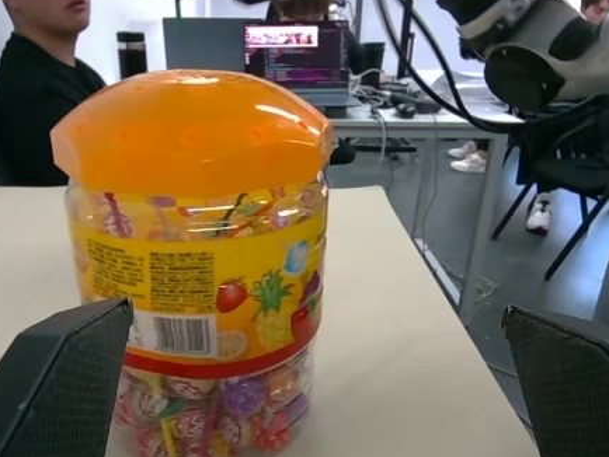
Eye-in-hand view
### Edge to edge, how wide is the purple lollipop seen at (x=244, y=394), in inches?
0.8 inches

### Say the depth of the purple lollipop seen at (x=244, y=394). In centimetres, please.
25.9 centimetres

